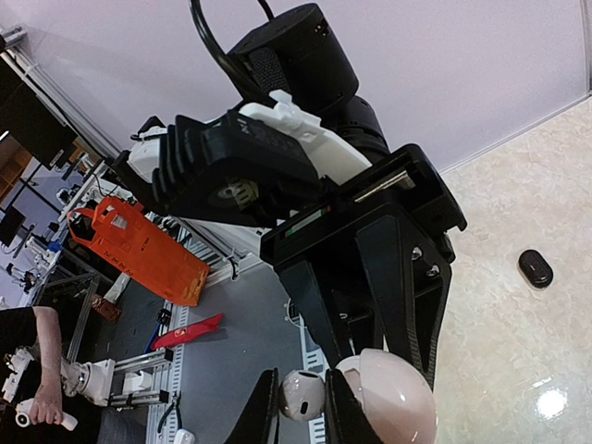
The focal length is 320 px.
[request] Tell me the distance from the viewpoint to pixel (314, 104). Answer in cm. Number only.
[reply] 17.6
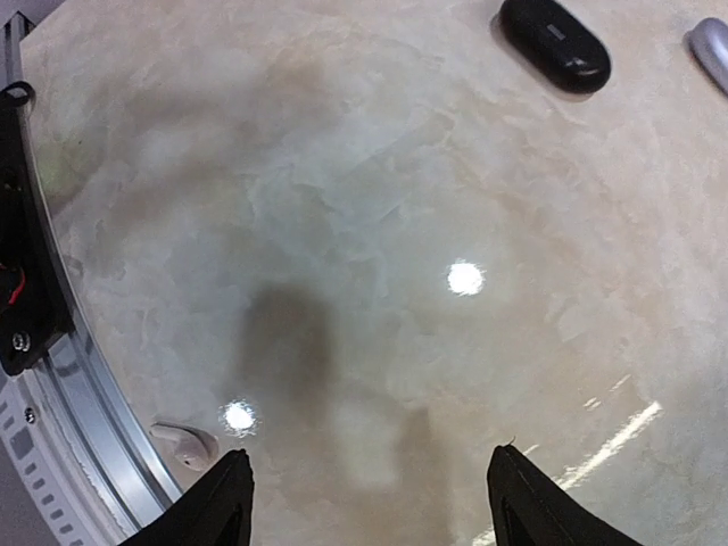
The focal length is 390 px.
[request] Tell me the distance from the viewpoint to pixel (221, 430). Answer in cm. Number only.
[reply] 16.0
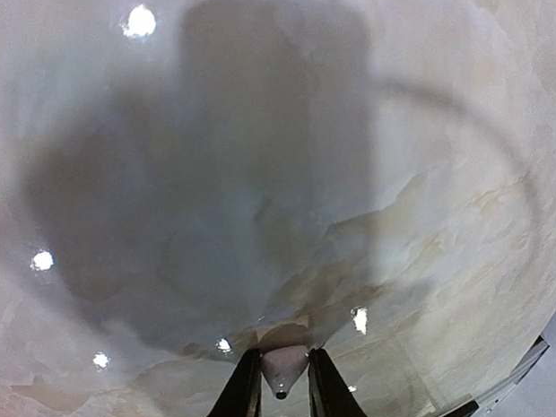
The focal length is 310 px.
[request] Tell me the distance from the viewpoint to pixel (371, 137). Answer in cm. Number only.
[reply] 6.5
